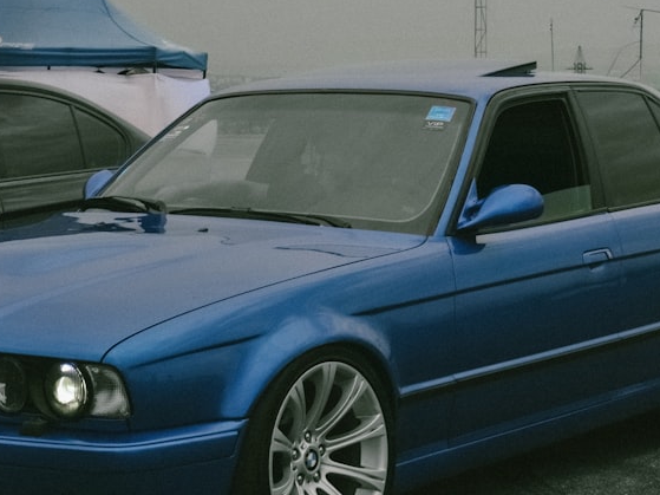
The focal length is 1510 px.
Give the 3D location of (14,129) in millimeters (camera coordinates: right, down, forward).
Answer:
(-1493, -559, 7132)

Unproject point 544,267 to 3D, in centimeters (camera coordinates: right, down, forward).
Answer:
(70, 7, 494)

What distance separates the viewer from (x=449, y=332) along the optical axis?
4.53 metres

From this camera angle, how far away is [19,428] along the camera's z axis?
3724 millimetres

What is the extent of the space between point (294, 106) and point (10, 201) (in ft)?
6.78

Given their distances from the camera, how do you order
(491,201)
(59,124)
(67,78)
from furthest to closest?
(67,78) → (59,124) → (491,201)

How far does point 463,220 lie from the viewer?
4.70 metres

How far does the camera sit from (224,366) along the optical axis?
381cm

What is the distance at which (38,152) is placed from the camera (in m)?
7.19

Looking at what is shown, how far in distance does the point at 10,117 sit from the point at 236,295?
3.51m

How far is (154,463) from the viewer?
3676 mm

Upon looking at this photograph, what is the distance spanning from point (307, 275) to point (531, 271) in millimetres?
1015

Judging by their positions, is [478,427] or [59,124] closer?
[478,427]

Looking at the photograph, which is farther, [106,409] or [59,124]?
[59,124]

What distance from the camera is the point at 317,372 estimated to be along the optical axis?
4.07 meters

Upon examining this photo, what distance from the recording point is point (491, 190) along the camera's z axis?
5.03m

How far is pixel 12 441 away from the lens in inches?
145

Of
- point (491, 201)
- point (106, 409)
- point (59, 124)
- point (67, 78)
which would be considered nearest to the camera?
point (106, 409)

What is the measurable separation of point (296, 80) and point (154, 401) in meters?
2.15

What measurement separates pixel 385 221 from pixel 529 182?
75 cm

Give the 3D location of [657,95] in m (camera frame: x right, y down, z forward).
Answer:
(1.33, -0.62, 6.20)

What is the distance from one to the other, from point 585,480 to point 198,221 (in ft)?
5.48
